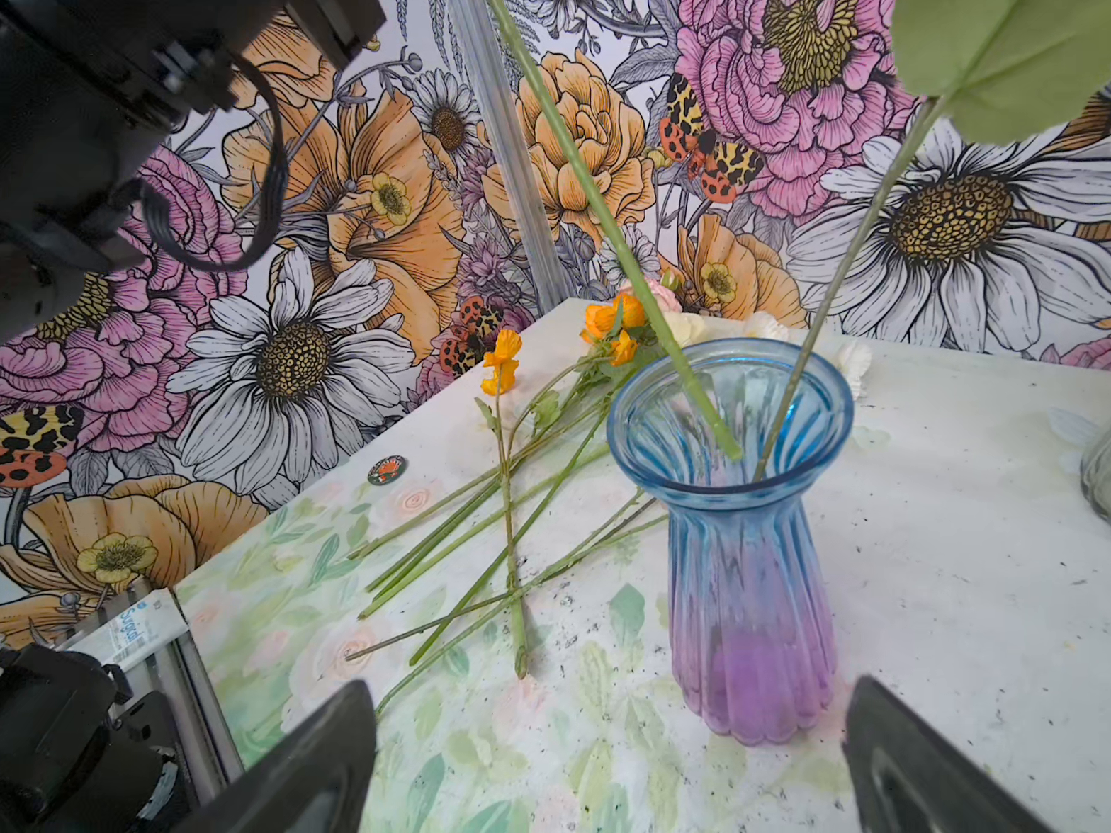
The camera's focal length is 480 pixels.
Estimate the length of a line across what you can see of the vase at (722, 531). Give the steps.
Actual size ≈ 21.3 cm
Endpoints: (709, 726), (735, 339)
Apparent size = √((735 − 709)² + (726 − 339)²) = 388 px
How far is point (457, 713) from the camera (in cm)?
36.4
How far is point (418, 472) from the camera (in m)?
0.608
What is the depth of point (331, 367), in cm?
68.8
